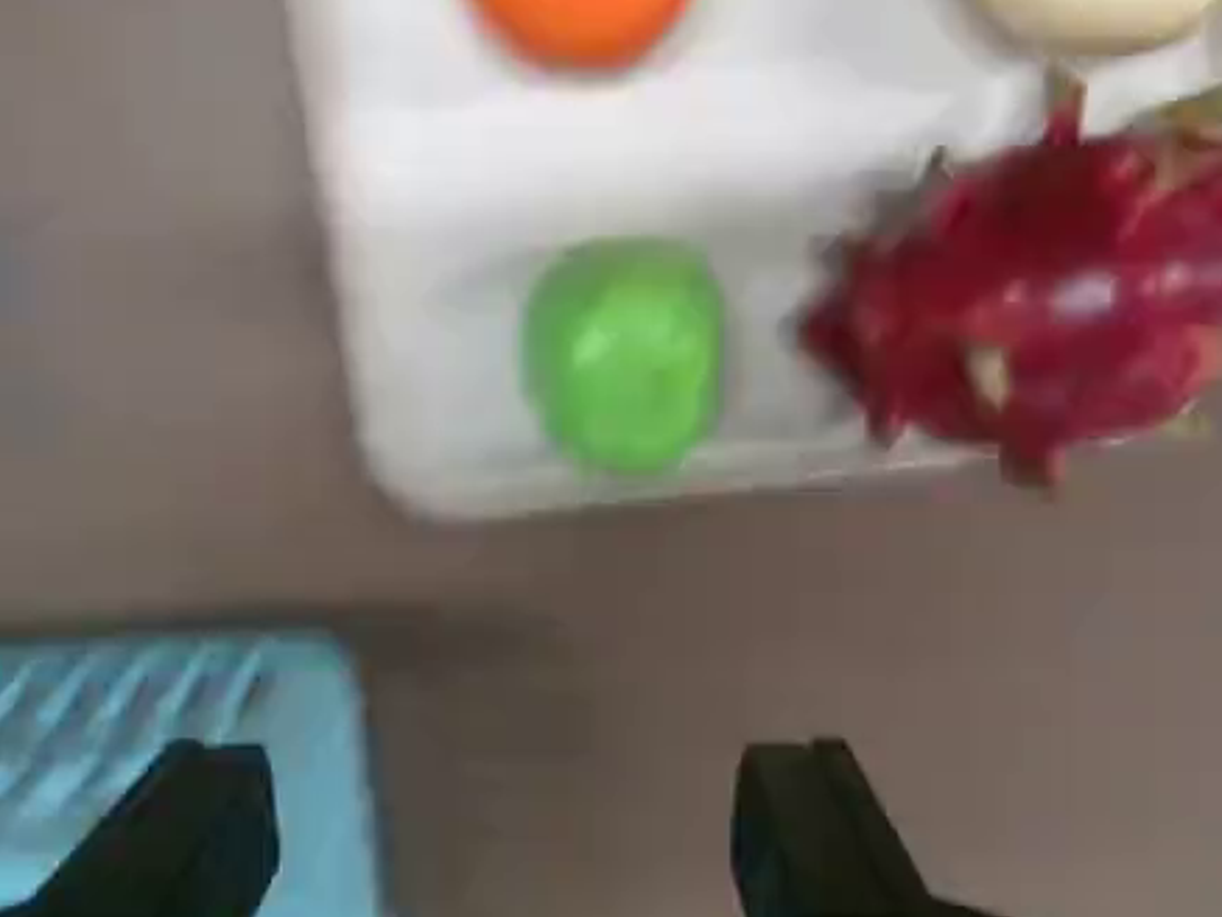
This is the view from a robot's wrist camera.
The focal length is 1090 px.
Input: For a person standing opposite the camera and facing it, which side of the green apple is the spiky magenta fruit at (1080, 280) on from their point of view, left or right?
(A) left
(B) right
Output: (A) left
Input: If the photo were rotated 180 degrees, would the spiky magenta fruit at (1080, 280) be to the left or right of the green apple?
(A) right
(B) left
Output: (B) left
